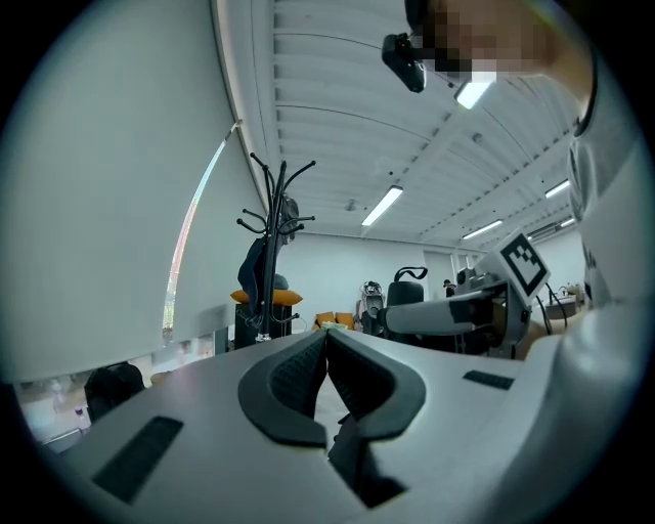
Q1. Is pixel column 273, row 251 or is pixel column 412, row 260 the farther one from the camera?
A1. pixel column 412, row 260

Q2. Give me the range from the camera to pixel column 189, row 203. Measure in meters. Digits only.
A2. 0.75

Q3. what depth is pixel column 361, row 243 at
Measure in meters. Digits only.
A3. 3.96

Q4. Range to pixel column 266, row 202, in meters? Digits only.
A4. 2.34

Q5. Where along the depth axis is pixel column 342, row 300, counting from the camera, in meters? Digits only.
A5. 3.45

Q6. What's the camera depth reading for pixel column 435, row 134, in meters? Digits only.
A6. 1.32

